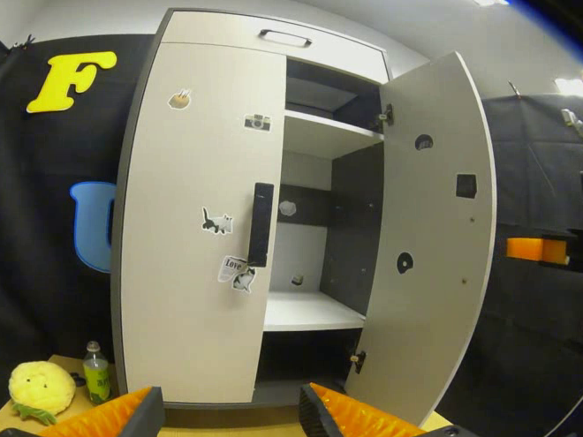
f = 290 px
<question>What's the camera depth reading for pixel 49,333 (mm)? Tell me briefly.</question>
<answer>The depth is 600 millimetres.</answer>
<question>distance from camera to the small green bottle (mm)? Tell me briefly.</question>
<answer>Approximately 443 millimetres.</answer>
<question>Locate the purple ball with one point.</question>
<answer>I don't see the purple ball anywhere in the frame.</answer>
<question>How far do you reckon pixel 64,202 is from pixel 81,250 (mm)? Tell me briefly.</question>
<answer>I get 182 millimetres.</answer>
<question>Give the pixel coordinates of any white shelves.</question>
<answer>309,312</answer>
